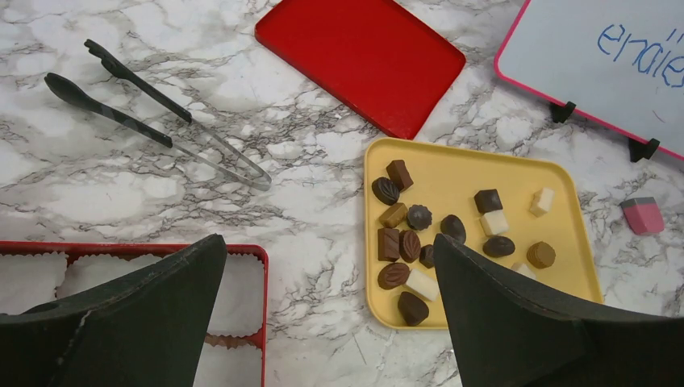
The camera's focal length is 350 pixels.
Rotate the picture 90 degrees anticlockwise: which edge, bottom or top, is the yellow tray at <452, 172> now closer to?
top
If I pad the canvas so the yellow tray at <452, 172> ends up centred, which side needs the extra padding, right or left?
right
